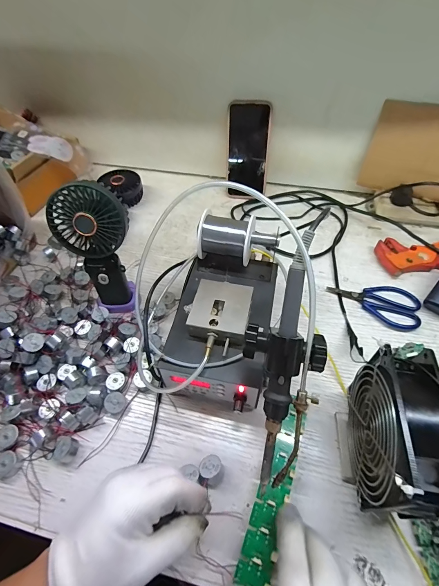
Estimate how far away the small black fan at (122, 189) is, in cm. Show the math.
Edge pixels: (104, 173), (138, 203)
True span parallel to the image plane: about 9.4 cm
Apparent span = sqrt((138 - 104)^2 + (203 - 173)^2) = 45 px
Focal length: about 300 px
Distance from the camera = focal length * true span / apparent span = 300 * 9.4 / 45 = 62.7 cm
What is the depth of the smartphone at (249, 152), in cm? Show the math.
Edge pixels: (251, 101), (244, 185)
True span parallel to the image plane: about 16.3 cm
Apparent span = sqrt((251 - 244)^2 + (185 - 101)^2) = 84 px
Distance from the camera = focal length * true span / apparent span = 300 * 16.3 / 84 = 58.2 cm
